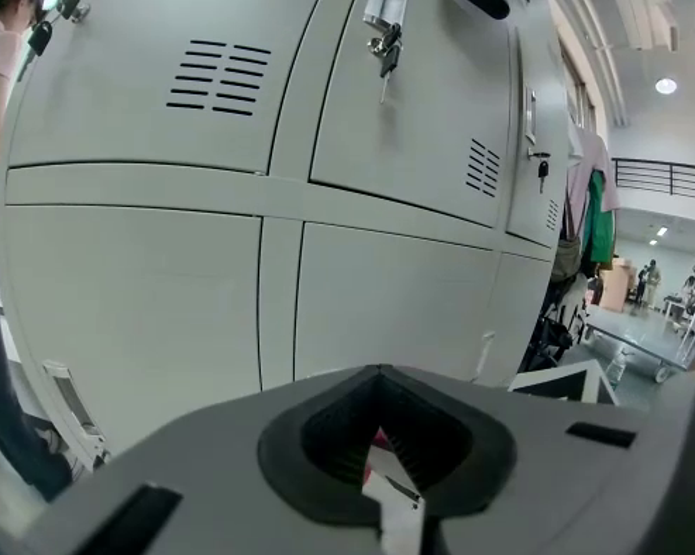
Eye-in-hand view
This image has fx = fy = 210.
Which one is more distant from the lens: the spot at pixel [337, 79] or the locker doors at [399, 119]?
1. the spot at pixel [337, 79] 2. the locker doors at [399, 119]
2
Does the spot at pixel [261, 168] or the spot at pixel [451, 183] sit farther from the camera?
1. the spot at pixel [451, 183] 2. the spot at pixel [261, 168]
1
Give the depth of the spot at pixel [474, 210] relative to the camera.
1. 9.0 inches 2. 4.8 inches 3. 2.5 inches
1
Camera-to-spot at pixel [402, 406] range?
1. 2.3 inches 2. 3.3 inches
2
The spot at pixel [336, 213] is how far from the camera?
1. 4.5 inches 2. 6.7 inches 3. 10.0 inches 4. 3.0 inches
2
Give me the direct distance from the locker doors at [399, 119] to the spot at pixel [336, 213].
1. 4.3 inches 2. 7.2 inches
1
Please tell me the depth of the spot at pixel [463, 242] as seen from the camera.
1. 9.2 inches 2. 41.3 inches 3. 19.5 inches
1
